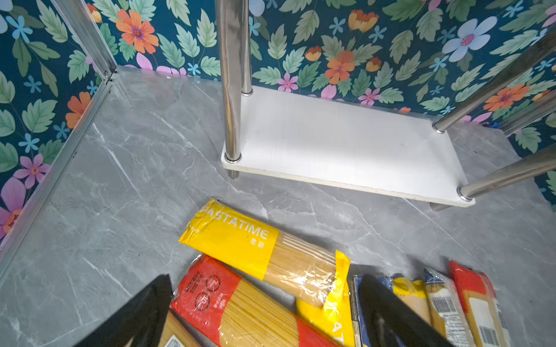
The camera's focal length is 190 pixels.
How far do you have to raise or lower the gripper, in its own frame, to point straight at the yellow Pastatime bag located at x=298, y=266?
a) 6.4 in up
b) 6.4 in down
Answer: b
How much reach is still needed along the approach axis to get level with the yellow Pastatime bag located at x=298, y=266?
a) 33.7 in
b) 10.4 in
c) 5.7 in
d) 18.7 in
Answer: c
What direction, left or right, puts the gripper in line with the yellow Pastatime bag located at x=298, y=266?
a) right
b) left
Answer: a
